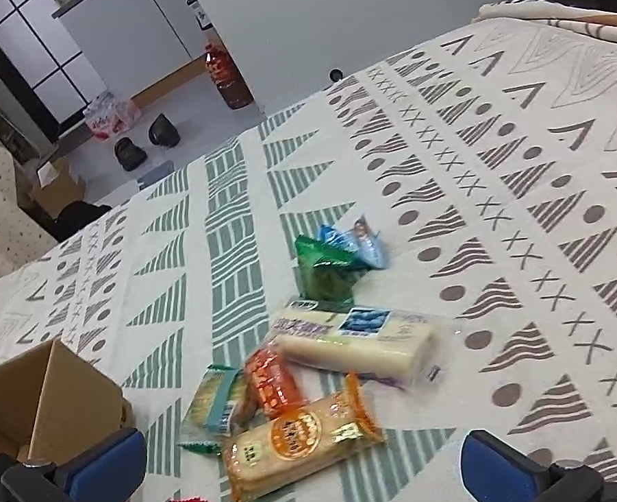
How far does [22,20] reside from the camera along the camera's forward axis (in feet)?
8.69

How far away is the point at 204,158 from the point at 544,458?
1.868ft

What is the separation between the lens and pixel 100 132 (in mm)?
2502

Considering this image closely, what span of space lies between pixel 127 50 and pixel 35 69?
89.7 centimetres

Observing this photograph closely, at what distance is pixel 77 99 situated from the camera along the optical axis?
3071 mm

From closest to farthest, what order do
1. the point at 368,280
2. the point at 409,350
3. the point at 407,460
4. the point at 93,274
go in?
the point at 407,460 < the point at 409,350 < the point at 368,280 < the point at 93,274

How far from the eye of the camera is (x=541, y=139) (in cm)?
40.0

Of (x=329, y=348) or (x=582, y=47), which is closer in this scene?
(x=329, y=348)

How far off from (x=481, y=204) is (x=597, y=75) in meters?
0.19

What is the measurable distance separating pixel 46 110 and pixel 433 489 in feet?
11.67

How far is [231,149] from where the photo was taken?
661mm

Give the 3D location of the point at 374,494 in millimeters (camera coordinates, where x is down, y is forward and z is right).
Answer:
(131, 254, 37)

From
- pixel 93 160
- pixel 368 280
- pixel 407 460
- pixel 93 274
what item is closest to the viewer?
pixel 407 460

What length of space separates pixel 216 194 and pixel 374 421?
0.39m

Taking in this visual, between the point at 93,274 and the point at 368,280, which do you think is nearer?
the point at 368,280

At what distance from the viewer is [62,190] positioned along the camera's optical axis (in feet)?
6.55

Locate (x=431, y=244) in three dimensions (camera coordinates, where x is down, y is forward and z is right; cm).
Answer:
(-0.6, 37.9, 9.3)

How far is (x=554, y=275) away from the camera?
1.004 ft

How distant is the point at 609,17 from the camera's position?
1.440ft

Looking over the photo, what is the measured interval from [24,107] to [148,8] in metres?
1.28

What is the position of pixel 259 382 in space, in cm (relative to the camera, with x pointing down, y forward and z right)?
(8.3, 31.7, -3.1)

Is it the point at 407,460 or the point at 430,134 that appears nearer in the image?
the point at 407,460

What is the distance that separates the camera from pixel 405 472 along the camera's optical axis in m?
0.26
